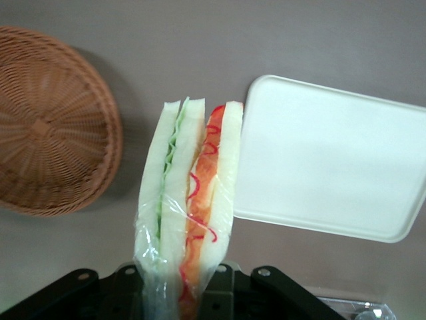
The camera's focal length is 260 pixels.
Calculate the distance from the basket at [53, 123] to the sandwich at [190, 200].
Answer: 0.414m
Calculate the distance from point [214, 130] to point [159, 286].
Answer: 0.082m
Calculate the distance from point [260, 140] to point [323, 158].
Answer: 0.124m
